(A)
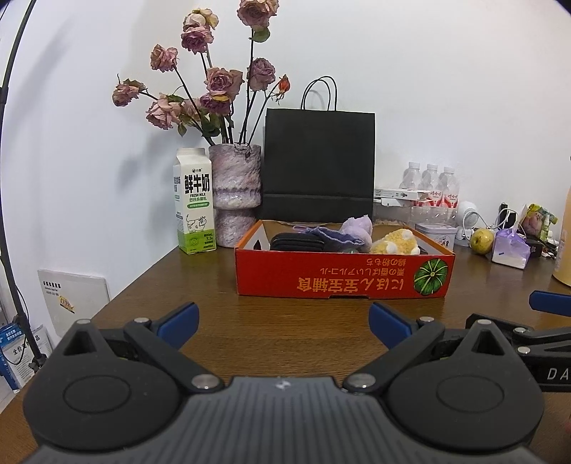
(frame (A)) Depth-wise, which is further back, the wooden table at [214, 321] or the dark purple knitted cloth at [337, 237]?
the dark purple knitted cloth
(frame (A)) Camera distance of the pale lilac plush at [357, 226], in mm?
roughly 397 millimeters
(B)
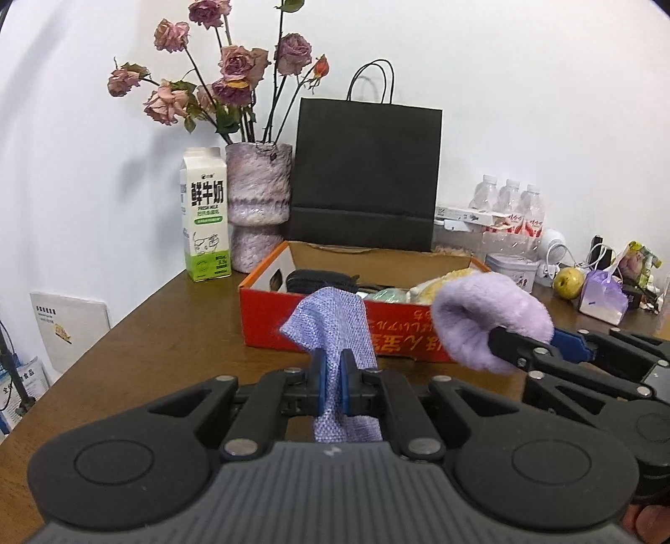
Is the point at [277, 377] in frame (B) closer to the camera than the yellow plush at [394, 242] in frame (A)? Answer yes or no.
yes
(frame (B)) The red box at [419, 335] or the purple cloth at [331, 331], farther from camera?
the red box
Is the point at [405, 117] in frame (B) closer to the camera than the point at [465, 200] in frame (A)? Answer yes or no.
yes
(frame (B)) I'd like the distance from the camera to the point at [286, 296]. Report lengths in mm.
roughly 305 millimeters
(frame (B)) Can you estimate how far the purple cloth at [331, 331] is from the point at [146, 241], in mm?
roughly 684 millimeters
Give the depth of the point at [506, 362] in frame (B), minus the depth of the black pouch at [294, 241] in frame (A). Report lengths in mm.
-188 millimeters
